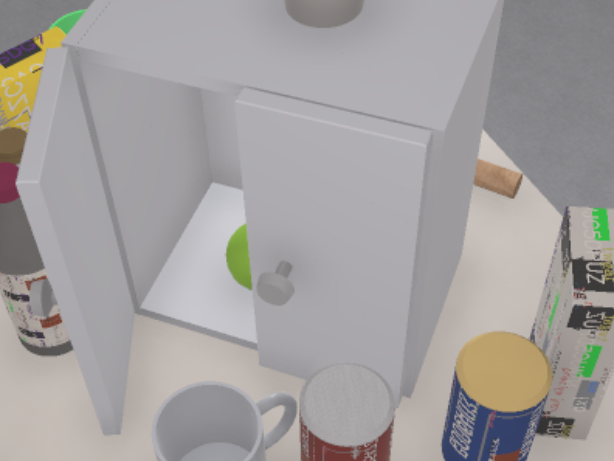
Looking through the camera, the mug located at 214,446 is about 79.4 centimetres away.
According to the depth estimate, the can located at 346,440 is 66.6 centimetres from the camera.
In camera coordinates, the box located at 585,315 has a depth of 67.8 centimetres.
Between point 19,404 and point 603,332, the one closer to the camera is point 603,332.
